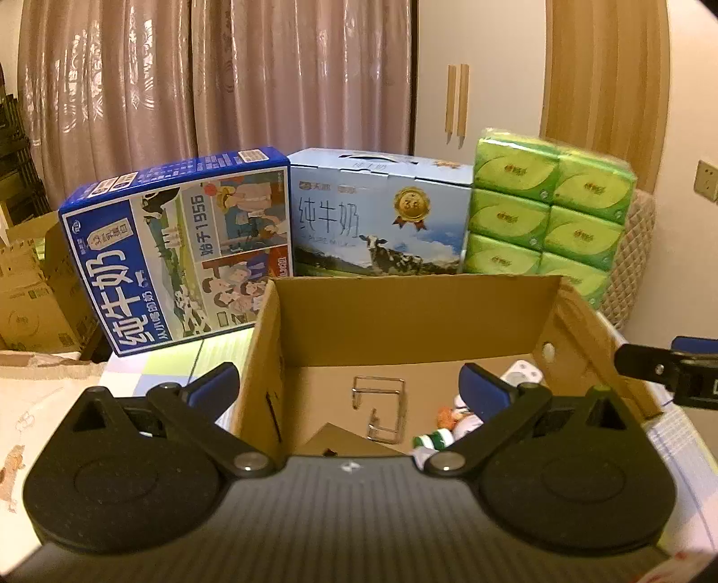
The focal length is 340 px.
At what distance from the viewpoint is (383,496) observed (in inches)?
1.98

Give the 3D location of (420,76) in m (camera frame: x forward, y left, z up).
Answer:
(1.087, -0.267, 0.799)

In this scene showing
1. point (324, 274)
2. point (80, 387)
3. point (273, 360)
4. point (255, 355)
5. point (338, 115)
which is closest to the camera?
point (255, 355)

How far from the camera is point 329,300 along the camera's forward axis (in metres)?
0.338

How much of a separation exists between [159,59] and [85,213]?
1173mm

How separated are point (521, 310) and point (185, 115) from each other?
132.5 cm

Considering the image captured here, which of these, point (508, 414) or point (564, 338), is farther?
point (564, 338)

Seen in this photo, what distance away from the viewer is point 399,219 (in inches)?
16.60

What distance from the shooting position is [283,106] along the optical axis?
1.180 meters

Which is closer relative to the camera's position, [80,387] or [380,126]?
[80,387]

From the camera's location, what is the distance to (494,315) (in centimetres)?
36.1

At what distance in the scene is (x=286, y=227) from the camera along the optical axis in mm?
397

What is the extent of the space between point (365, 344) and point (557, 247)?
1.148 feet

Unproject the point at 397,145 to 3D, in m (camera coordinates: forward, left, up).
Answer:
(1.313, -0.196, 0.581)

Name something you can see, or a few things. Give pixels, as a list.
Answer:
- wire rack (382, 413)

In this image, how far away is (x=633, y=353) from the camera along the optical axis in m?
0.151

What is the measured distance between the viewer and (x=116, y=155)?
3.674ft

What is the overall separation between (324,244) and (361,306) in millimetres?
166
